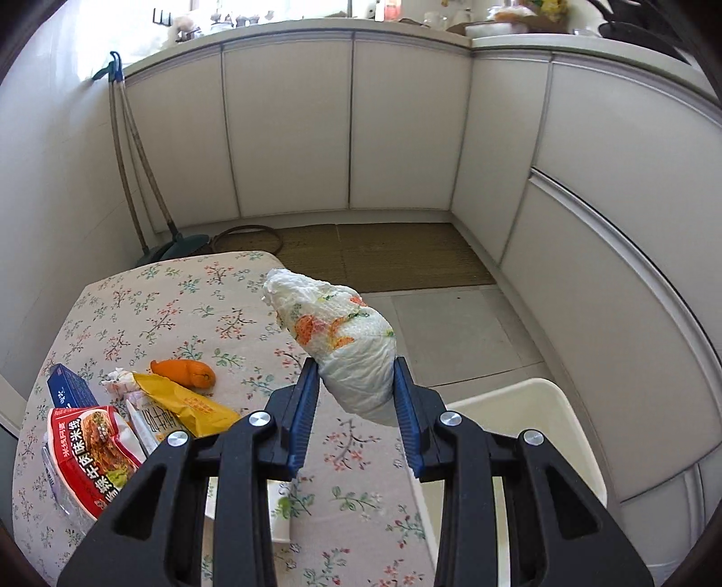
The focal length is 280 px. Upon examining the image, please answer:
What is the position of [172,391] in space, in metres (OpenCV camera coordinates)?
(-0.188, 0.096, 0.230)

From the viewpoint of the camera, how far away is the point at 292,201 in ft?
3.046

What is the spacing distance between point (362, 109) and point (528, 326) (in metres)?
0.822

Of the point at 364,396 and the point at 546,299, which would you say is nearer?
the point at 364,396

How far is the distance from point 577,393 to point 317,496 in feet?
1.877

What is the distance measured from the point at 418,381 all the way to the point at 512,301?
41.3 cm

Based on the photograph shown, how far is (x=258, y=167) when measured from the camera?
816 mm

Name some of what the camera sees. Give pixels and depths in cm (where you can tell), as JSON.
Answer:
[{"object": "red noodle packet", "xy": [92, 455]}, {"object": "table", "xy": [149, 310], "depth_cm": 34.3}, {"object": "yellow wrapper", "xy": [186, 402], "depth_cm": 21.7}, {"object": "orange peel", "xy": [183, 372], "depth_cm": 26.5}]

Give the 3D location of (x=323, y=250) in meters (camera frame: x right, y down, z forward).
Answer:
(-0.109, -0.162, 0.930)

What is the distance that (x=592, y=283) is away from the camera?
1.323ft

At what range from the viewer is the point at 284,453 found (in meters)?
0.067

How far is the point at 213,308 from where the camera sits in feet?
1.181

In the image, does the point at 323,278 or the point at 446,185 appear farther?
the point at 446,185

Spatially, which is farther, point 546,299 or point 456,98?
point 456,98

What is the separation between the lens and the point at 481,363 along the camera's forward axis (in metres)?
0.617

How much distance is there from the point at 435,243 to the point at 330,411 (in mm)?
850

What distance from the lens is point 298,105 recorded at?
0.694 m

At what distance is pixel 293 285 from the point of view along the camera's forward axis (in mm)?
117
